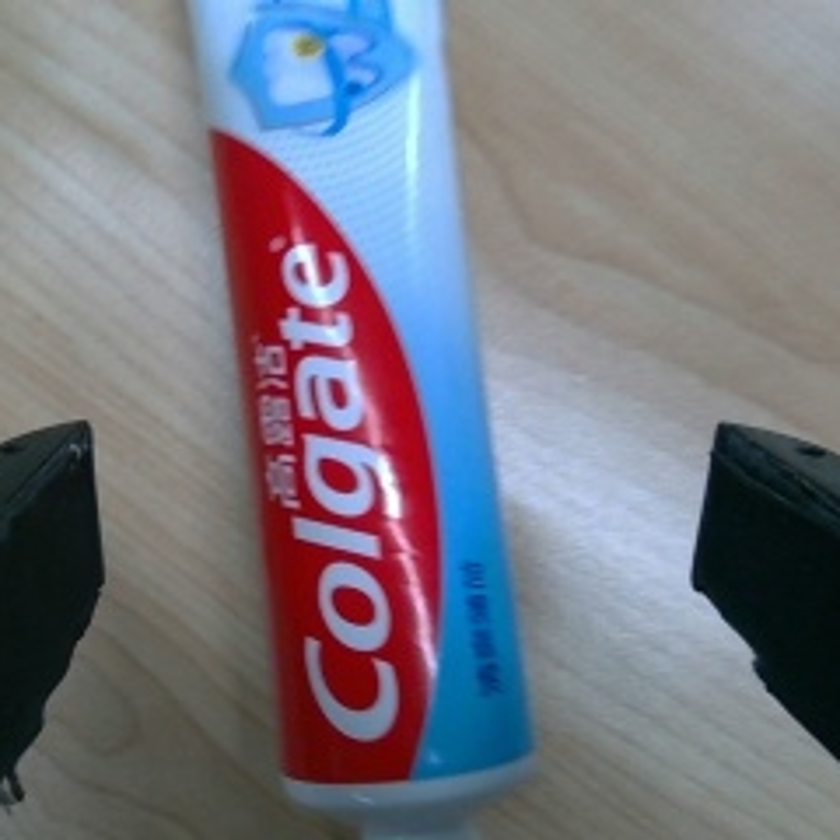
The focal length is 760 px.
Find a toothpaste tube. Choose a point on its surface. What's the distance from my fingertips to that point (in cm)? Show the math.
Where the fingertips would meet: pixel (391, 463), depth ≈ 11.2 cm
Toothpaste tube: pixel (407, 740), depth ≈ 10.3 cm
Ahead = object depth − fingertip depth = 10.3 − 11.2 = -0.9 cm
Right of the fingertips ≈ 0.2 cm
Down from the fingertips ≈ 3.7 cm
Total distance = √(ahead² + right² + down²) = √((-0.9)² + 0.2² + 3.7²) = 3.8 cm
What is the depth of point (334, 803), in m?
0.10
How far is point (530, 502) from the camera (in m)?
0.14
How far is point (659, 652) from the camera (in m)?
0.14
